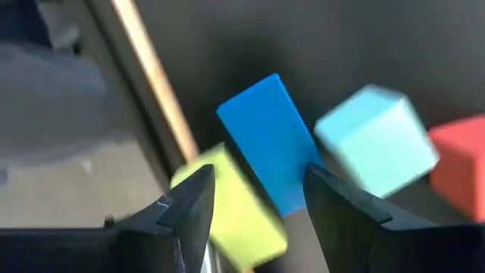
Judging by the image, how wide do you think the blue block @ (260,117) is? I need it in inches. around 1.1 inches
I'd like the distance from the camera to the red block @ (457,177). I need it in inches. around 4.2 inches
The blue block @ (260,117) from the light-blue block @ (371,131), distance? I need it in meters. around 0.041 meters
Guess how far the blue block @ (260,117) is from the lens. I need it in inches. around 3.9 inches
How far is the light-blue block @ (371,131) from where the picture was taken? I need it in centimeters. around 8.9 centimeters
